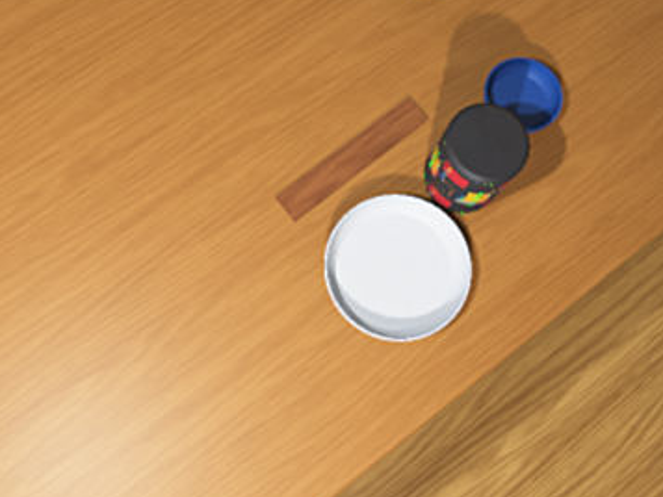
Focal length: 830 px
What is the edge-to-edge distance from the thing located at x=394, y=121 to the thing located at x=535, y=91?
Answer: 2 inches.
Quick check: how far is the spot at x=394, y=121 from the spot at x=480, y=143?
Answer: 5 inches.
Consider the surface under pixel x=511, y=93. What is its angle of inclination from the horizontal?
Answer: 0 degrees.
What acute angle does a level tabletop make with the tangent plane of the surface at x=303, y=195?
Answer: 0 degrees.
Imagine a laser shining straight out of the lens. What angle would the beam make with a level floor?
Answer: 77 degrees.
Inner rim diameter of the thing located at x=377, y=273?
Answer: 5 inches.
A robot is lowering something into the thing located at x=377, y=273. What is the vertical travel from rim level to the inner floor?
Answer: 1 inch.
